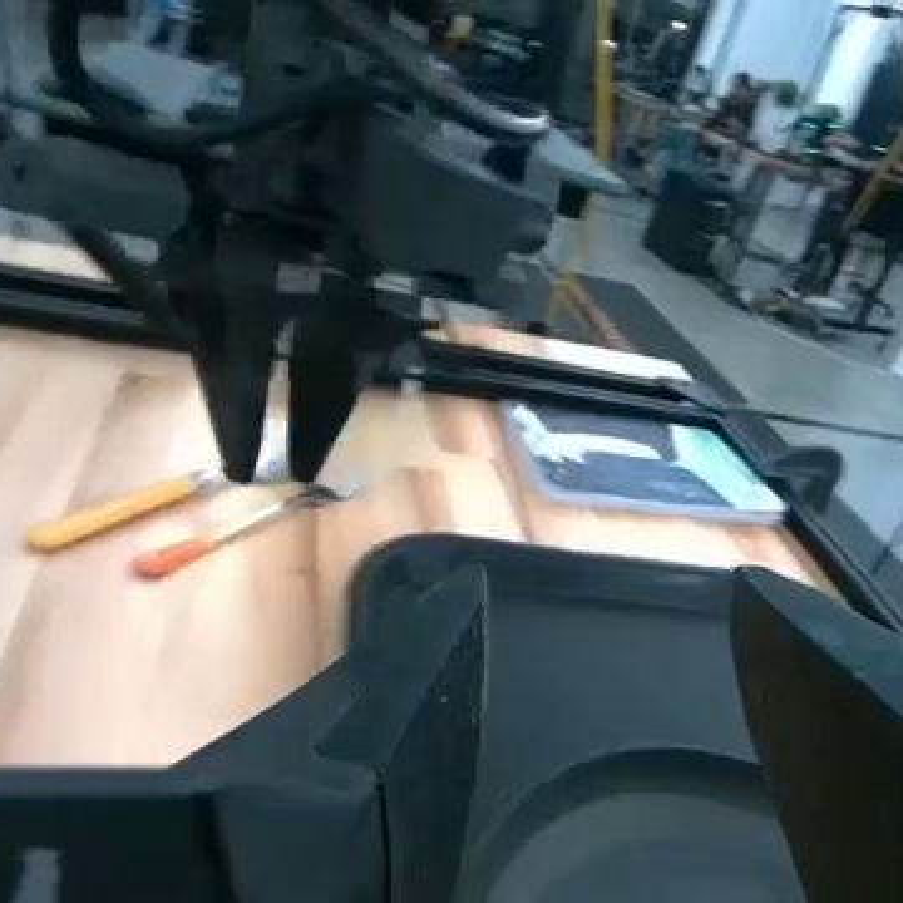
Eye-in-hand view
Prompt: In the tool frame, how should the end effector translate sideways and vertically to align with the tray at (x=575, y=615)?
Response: right by 0.9 centimetres, then down by 21.7 centimetres

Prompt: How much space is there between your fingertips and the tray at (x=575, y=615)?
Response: 40.9 centimetres

